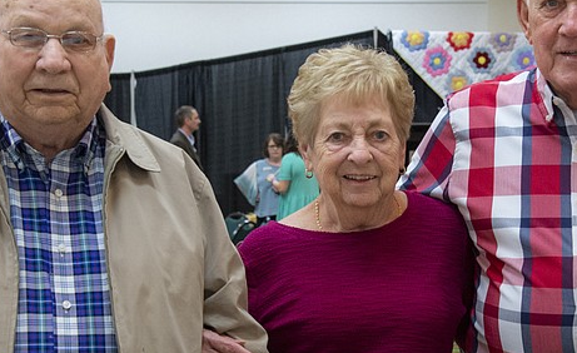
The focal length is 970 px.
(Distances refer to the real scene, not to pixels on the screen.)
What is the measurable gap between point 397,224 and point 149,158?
520 mm

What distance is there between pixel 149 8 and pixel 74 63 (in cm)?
1095

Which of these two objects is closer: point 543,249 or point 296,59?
point 543,249

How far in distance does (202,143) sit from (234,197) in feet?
2.72

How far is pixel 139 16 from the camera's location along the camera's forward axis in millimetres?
12386

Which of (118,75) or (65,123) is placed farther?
(118,75)

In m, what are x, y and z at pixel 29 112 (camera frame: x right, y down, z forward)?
(-0.44, -0.11, 1.68)

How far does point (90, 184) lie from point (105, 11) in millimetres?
10715

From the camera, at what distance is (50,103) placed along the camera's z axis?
1.68m

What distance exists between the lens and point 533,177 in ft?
6.12

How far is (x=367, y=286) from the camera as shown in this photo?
1.89m

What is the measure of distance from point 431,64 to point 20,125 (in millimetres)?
9001

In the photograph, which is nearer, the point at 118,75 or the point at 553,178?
the point at 553,178

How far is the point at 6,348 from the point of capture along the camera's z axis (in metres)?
1.55

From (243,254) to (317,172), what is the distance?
24cm

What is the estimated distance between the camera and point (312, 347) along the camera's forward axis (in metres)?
1.88

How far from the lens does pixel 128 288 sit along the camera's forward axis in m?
1.64

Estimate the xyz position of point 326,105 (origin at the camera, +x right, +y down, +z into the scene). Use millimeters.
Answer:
(74, -139, 1912)

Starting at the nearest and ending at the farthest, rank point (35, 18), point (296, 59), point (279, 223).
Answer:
point (35, 18), point (279, 223), point (296, 59)

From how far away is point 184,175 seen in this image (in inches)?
72.5

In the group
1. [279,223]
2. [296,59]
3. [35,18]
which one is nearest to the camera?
[35,18]

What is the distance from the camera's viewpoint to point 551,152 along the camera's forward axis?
73.6 inches

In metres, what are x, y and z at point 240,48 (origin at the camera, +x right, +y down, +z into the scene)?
(-0.60, -1.62, 12.31)
